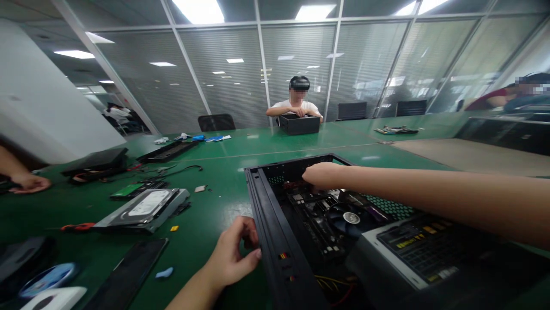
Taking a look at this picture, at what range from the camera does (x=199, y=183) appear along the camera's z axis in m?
0.56

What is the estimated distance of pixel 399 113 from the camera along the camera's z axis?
7.293ft

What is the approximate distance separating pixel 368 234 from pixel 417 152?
3.162 ft

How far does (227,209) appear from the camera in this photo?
0.43 meters

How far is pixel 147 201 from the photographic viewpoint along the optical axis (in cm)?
40.4

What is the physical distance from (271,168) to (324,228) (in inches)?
9.27

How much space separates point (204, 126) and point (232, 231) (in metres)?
2.40

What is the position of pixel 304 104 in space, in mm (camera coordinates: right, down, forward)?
(298, -779, 1442)

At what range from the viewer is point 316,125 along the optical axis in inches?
44.18

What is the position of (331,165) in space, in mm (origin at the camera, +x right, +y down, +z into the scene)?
(115, 16, 282)

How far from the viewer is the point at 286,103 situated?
4.710 feet

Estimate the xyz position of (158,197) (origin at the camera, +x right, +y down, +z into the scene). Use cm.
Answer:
(-36.7, 15.6, 41.3)

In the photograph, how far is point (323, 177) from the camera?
0.908 feet

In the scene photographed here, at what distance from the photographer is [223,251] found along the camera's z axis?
0.21 meters

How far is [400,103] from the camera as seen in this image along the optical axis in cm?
208.1
